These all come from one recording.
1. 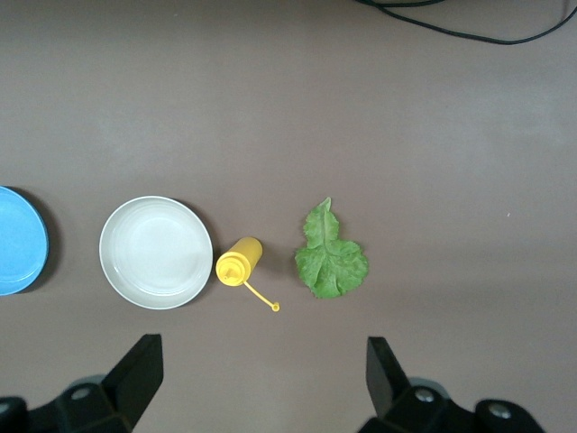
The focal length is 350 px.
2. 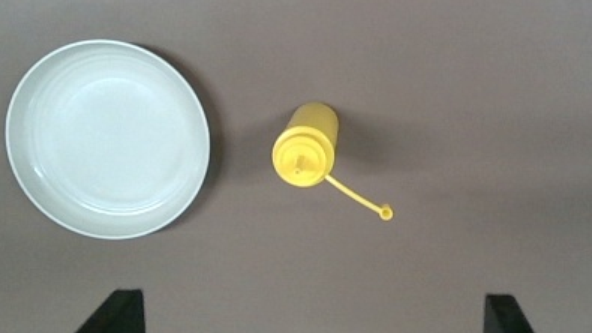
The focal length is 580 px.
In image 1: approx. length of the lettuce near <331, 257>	14.2 centimetres
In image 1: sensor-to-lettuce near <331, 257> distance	58.7 centimetres
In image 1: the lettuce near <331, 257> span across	9.4 centimetres
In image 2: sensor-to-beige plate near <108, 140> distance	58.3 centimetres
